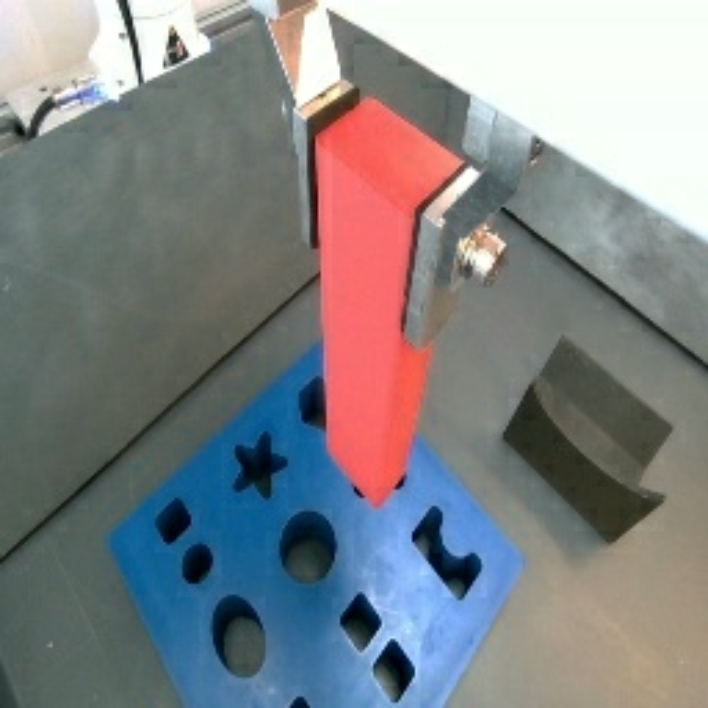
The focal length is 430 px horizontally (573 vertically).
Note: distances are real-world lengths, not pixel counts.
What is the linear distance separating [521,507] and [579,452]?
0.066 m

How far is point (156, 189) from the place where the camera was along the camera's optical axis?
0.405 metres

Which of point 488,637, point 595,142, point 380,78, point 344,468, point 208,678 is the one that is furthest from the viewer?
point 380,78

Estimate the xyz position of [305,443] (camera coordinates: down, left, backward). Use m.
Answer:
(0.055, 0.034, -0.367)

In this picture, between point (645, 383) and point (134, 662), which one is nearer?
point (134, 662)

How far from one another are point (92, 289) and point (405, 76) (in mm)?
433

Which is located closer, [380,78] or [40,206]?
[40,206]

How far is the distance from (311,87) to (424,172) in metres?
0.041

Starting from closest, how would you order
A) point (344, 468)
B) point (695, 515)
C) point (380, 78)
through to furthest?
point (344, 468), point (695, 515), point (380, 78)

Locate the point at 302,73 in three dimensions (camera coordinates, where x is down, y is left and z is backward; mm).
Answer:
(-63, 13, -128)

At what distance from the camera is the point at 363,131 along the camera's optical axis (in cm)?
13.1

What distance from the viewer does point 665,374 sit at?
485 millimetres

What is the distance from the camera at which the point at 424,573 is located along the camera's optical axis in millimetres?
323

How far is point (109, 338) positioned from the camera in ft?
1.284

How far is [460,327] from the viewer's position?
499 millimetres

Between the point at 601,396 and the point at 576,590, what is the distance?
5.86 inches

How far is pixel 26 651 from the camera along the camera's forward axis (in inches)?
12.95

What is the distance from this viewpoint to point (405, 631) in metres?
0.305

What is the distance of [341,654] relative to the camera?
29.6 centimetres

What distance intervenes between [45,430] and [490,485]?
0.400 meters

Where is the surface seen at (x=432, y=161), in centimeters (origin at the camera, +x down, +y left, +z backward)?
(-4.2, -2.5, -12.4)

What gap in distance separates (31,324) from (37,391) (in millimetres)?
42

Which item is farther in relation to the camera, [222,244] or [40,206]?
[222,244]
